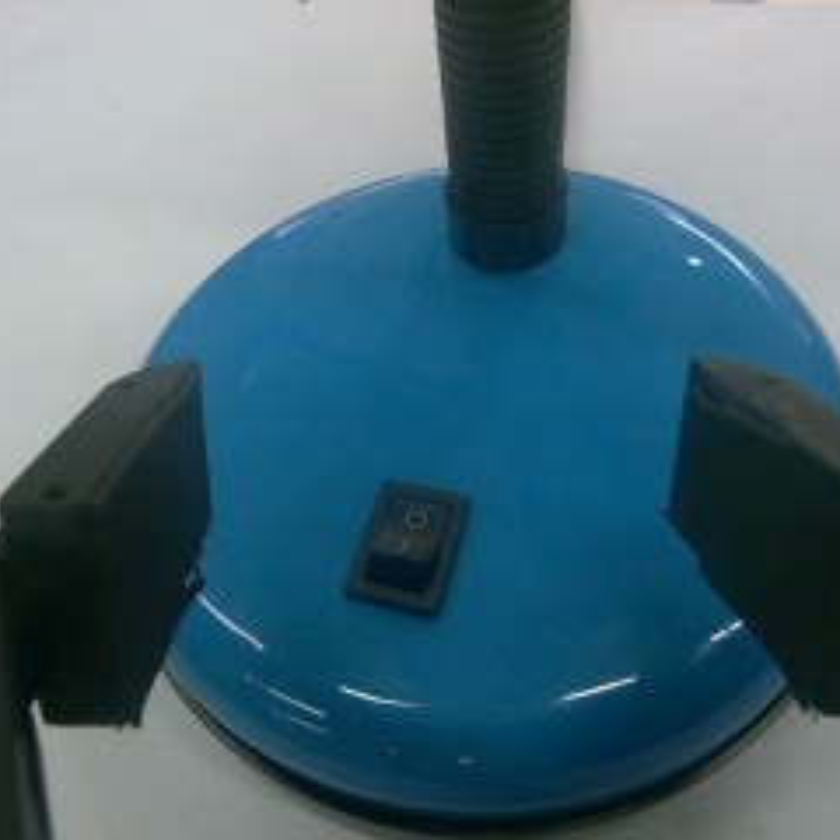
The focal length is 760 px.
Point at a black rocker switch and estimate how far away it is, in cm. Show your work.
Pixel: (411, 537)
Endpoints: (392, 602), (424, 488)
Size in pixels = √((424 - 392)² + (602 - 488)²) = 118 px
Real size ≈ 2.0 cm
Distance from the camera = focal length × real size / size in pixels = 760 × 2.0 / 118 = 12.9 cm
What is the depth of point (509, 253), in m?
0.151
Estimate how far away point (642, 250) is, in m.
0.154
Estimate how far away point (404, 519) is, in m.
0.123
